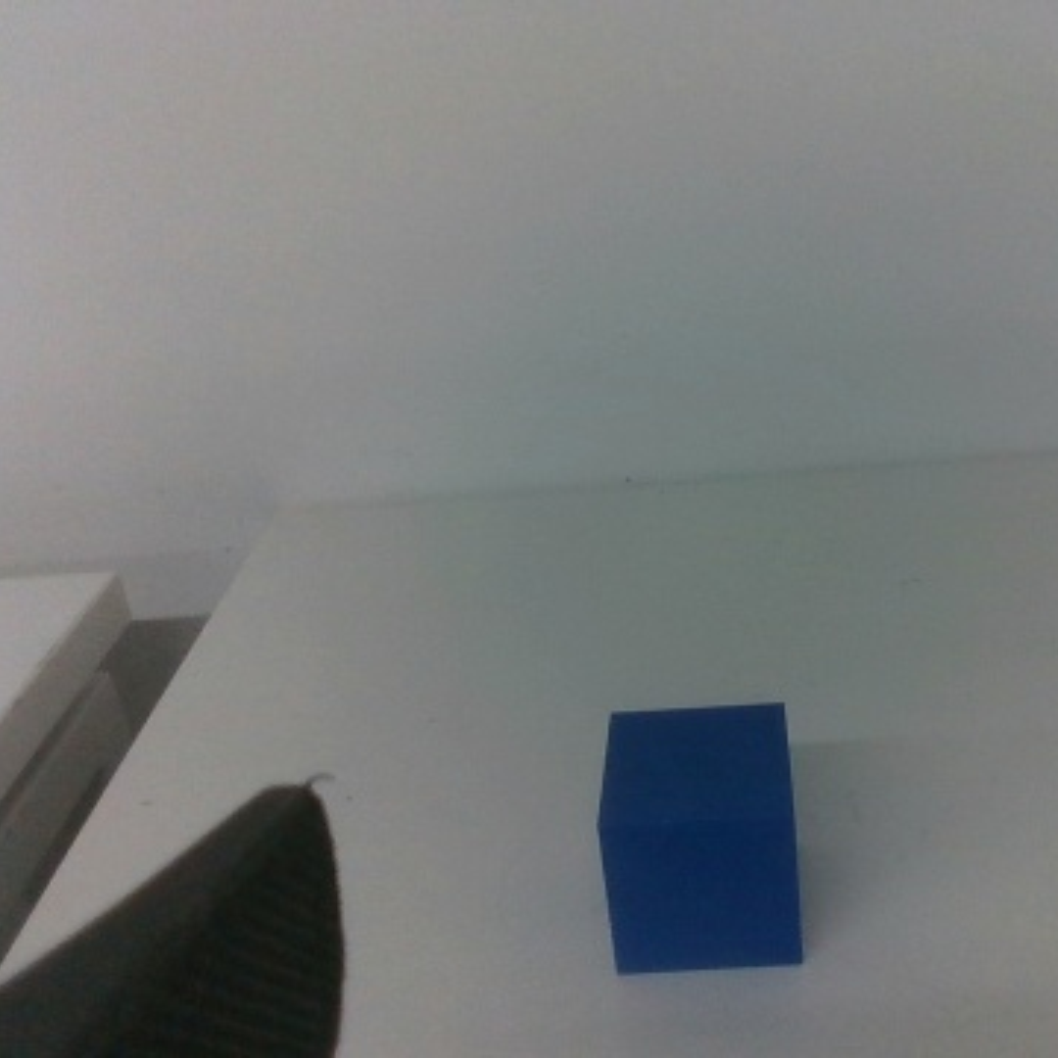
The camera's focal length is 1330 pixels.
Tell me if the blue cube would slide into a 0.03 metres opening without touching the sides. True or false?
false
Find the depth of the blue cube. Use meters. Round it. Reply in plain English.
The camera is separated from the blue cube by 0.34 metres.
